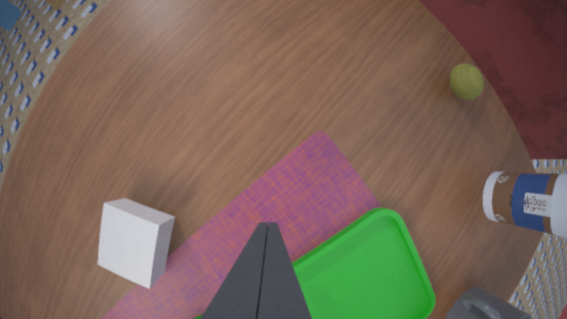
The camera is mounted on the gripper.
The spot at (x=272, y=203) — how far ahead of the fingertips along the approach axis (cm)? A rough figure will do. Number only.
4
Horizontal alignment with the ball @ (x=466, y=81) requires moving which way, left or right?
right
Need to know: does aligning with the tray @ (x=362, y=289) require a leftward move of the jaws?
no
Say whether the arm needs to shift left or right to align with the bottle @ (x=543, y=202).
right
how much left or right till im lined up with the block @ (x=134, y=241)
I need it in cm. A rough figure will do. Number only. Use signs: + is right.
-10
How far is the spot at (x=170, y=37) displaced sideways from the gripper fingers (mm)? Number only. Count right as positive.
-97
